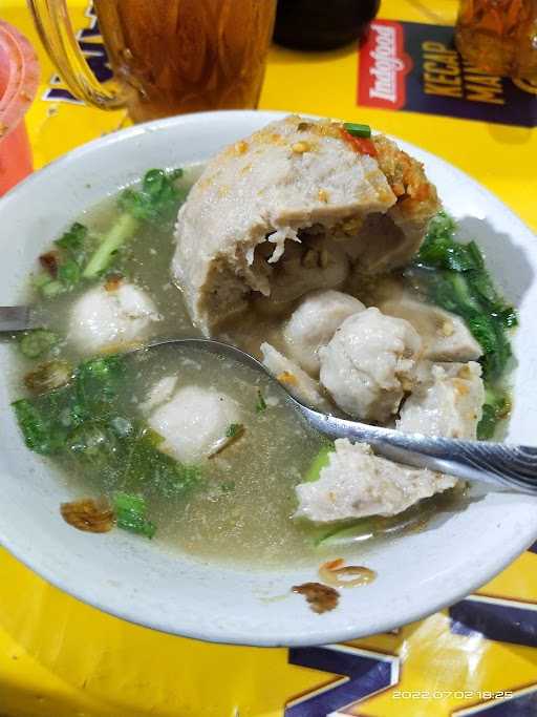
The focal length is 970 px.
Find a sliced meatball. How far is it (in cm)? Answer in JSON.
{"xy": [296, 213], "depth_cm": 27.8}
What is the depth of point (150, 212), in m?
0.346
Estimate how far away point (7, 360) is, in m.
0.294
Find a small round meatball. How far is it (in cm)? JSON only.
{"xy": [370, 364], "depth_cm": 27.6}
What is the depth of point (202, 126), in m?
0.355
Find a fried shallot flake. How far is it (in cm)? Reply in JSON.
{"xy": [88, 514], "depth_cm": 26.5}
